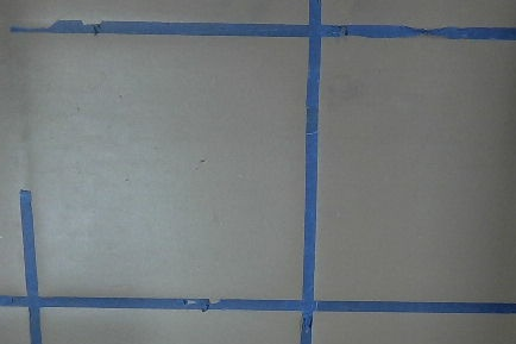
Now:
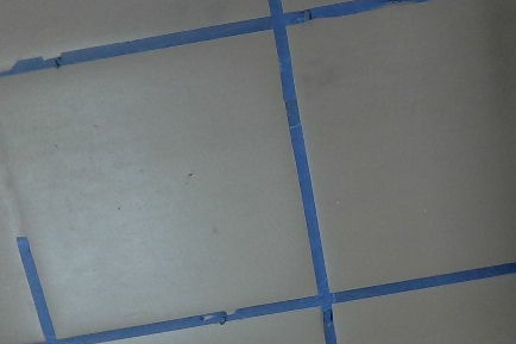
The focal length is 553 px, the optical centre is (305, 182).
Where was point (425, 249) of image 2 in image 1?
[412, 274]
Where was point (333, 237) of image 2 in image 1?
[327, 246]
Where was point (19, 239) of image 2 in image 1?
[23, 192]
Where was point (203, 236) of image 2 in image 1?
[203, 222]
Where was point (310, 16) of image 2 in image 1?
[346, 32]
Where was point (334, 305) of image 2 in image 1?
[315, 312]
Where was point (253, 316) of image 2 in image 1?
[235, 309]
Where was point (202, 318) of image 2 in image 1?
[185, 302]
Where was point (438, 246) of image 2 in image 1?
[425, 274]
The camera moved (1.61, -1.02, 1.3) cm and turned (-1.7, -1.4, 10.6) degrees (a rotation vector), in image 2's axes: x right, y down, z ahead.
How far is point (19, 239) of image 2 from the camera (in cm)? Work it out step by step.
In image 1: (23, 192)
Lens distortion: small
Corrected for the turn = (23, 192) rotated by (1.7, 1.4, -10.6) degrees = (45, 225)
Disparity in x = 45 − 19 = 26 px
Pixels from centre = 45 − 305 = -260 px
Depth = (focal length × move right − pixels from centre × move ahead) / disparity = (553 × 1.61 − (-260) × 1.3) / 26 = (890.33 − (-338)) / 26 = 1228.33 / 26 = 47.2 cm
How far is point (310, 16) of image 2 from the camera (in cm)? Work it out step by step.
In image 1: (346, 32)
Lens distortion: small
Corrected for the turn = (346, 32) rotated by (1.7, 1.4, -10.6) degrees = (330, 8)
Disparity in x = 330 − 310 = 20 px
Pixels from centre = 330 − 305 = 25 px
Depth = (focal length × move right − pixels from centre × move ahead) / disparity = (553 × 1.61 − 25 × 1.3) / 20 = (890.33 − 32.5) / 20 = 857.83 / 20 = 42.9 cm
